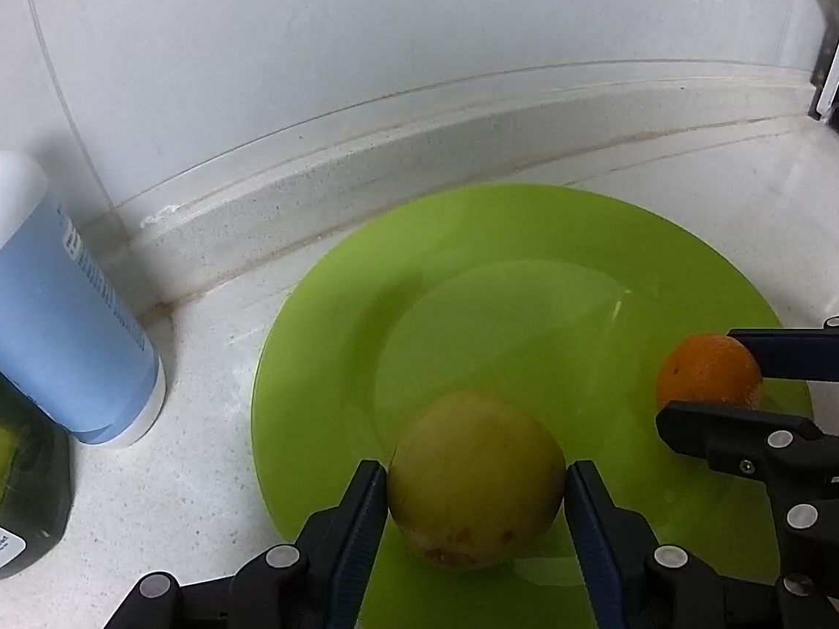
Operator: Please work out how wide the yellow-green apple @ (478,482) is. (in centimetres)
Robot: 4 centimetres.
Operator: For the log: distance between the lime-green plate @ (481,269) and the yellow-green apple @ (478,482)? (in centimetres)
Robot: 12 centimetres.
